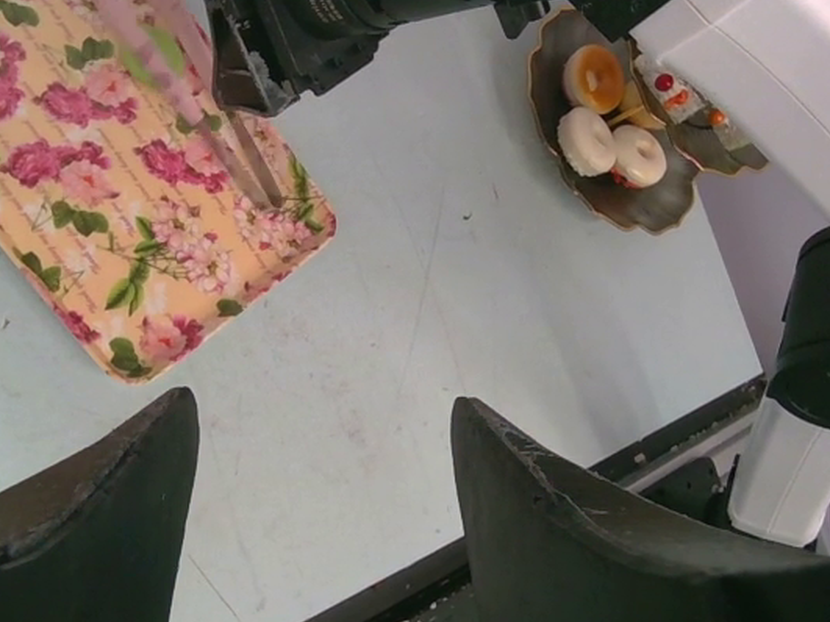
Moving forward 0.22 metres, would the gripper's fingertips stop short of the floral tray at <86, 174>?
yes

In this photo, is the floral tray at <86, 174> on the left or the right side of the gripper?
left

